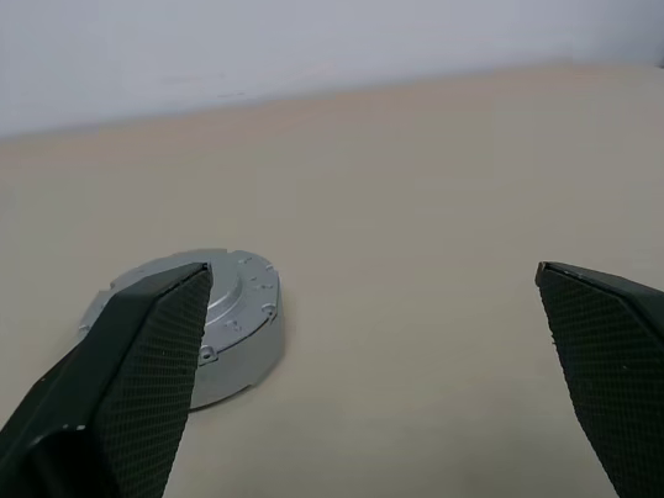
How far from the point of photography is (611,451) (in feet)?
0.255

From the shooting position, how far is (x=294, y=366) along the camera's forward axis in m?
0.226

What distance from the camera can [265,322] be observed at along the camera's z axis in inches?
8.31

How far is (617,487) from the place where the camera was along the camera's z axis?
76 mm

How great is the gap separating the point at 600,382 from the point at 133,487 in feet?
0.241

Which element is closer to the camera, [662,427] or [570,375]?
[662,427]

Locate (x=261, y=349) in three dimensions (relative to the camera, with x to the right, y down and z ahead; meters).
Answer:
(-0.031, 0.044, 0.213)

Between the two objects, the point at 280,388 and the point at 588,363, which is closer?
the point at 588,363

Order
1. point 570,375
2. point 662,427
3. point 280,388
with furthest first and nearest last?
point 280,388 → point 570,375 → point 662,427

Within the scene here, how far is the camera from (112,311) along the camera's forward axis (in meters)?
0.073

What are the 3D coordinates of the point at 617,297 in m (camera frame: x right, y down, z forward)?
(0.045, 0.008, 0.075)

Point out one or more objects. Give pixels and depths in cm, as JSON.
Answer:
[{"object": "ribbed lid", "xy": [227, 287], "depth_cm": 21.6}]

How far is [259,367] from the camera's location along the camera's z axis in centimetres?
21.7

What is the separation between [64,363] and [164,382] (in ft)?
0.055

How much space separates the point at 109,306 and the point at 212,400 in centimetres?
14.2

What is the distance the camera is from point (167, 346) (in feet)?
0.257

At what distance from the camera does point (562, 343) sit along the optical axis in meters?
0.095
